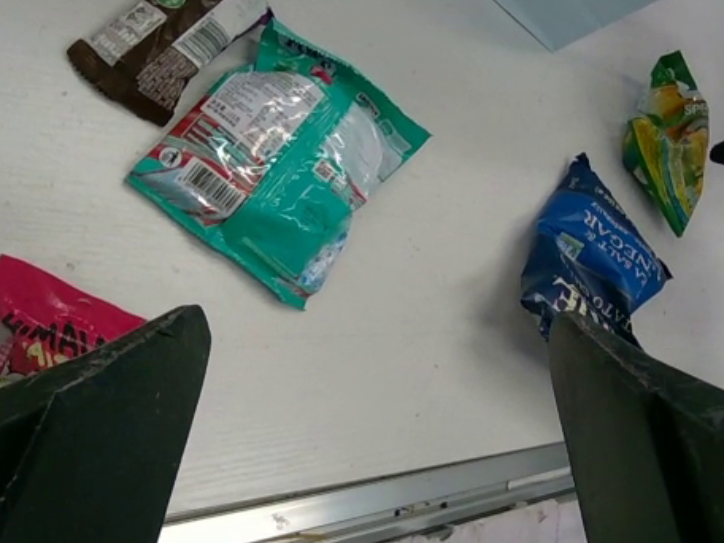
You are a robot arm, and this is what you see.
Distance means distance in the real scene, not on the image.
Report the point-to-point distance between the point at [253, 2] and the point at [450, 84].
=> 17.9 centimeters
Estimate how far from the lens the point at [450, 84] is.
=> 49.2 centimeters
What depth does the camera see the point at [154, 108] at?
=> 35.2 centimeters
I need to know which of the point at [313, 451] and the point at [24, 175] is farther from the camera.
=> the point at [313, 451]
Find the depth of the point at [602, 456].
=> 10.9 centimeters
